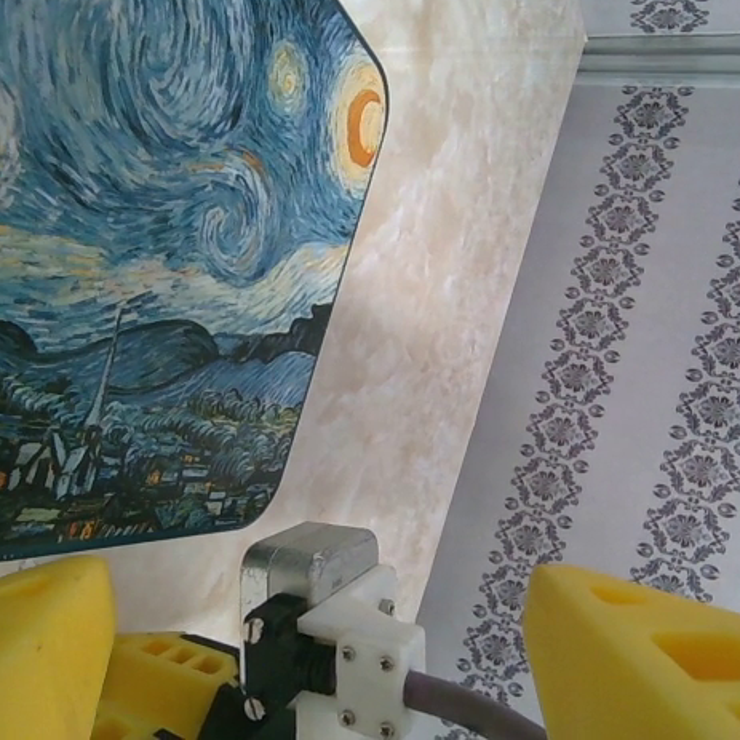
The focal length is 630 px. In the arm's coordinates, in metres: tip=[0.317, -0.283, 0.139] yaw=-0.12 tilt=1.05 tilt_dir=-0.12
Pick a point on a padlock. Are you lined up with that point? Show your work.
Padlock: at (314, 564)
Where the gripper would land, going straight down: (92, 487)
Error right in the picture ≈ 0.047 m
Error up in the picture ≈ -0.048 m
Picture right, in the arm's axes = (cos(yaw), sin(yaw)) = (cos(-0.12), sin(-0.12)) = (0.993, -0.120)
Picture up, in the arm's axes = (-sin(yaw), cos(yaw)) = (0.120, 0.993)
Move = error right × picture right + error up × picture up = 0.047 × (0.993, -0.120) + (-0.048) × (0.120, 0.993) = (0.041, -0.053) m
Target = tip + move = (0.317, -0.283) + (0.041, -0.053) = (0.358, -0.336) m
Distance to move = √(0.041² + (-0.053)²) = 0.067 m
Lined up (within 0.02 m)? 0.067 ≥ 0.02, so no
